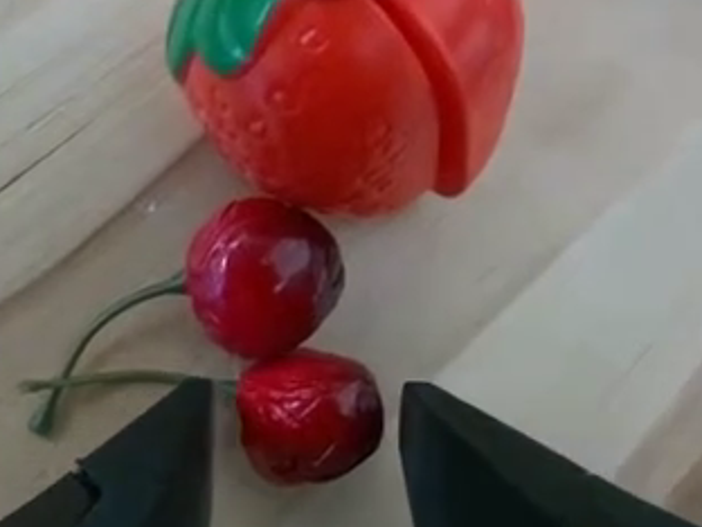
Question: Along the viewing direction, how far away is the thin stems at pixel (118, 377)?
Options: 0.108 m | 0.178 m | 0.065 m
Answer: 0.108 m

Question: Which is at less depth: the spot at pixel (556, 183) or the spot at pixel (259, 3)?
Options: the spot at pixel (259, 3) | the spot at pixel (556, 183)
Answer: the spot at pixel (259, 3)

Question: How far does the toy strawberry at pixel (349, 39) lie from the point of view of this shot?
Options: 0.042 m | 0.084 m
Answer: 0.084 m

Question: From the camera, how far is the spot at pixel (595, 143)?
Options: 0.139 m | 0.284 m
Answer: 0.139 m

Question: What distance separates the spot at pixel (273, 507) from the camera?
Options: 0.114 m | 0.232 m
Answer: 0.114 m

